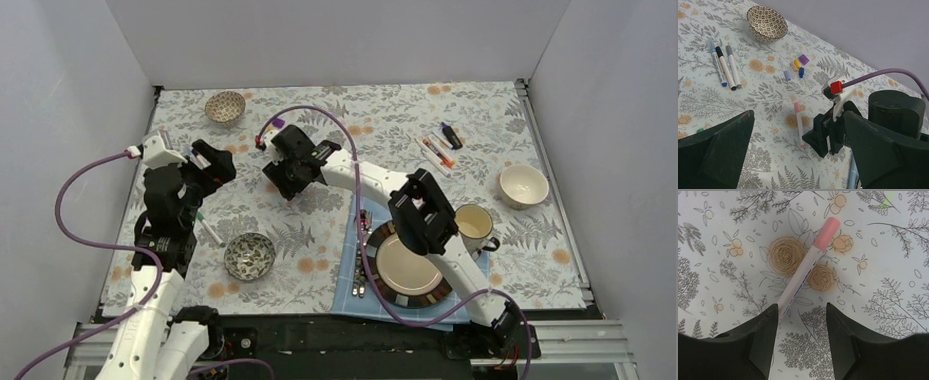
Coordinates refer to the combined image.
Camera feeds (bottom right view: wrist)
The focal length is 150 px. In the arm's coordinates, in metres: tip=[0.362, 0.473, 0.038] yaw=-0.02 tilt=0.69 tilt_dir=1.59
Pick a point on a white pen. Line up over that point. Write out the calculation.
White pen: pixel (804, 272)
Where the gripper would land: (802, 302)
Gap right in the image: about 0.001 m
Gap up in the image: about 0.032 m
Image right, in the arm's axes = (cos(yaw), sin(yaw)) = (cos(-0.02), sin(-0.02)) = (1.000, -0.020)
Image up, in the arm's axes = (-sin(yaw), cos(yaw)) = (0.020, 1.000)
Move = gap right * image right + gap up * image up = 0.001 * (1.000, -0.020) + 0.032 * (0.020, 1.000) = (0.002, 0.032) m
New position = tip + move = (0.362, 0.473) + (0.002, 0.032) = (0.364, 0.505) m
Length of the move = sqrt(0.002^2 + 0.032^2) = 0.032 m
Lined up before the move (within 0.02 m)? 0.032 >= 0.02, so no
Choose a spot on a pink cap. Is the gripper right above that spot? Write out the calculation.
Pink cap: pixel (828, 232)
Where the gripper would land: (802, 302)
Gap right in the image: about 0.024 m
Gap up in the image: about 0.069 m
Image right, in the arm's axes = (cos(yaw), sin(yaw)) = (cos(-0.02), sin(-0.02)) = (1.000, -0.020)
Image up, in the arm's axes = (-sin(yaw), cos(yaw)) = (0.020, 1.000)
Move = gap right * image right + gap up * image up = 0.024 * (1.000, -0.020) + 0.069 * (0.020, 1.000) = (0.025, 0.069) m
New position = tip + move = (0.362, 0.473) + (0.025, 0.069) = (0.387, 0.542) m
Length of the move = sqrt(0.025^2 + 0.069^2) = 0.073 m
Lined up (within 0.02 m)? 0.073 >= 0.02, so no
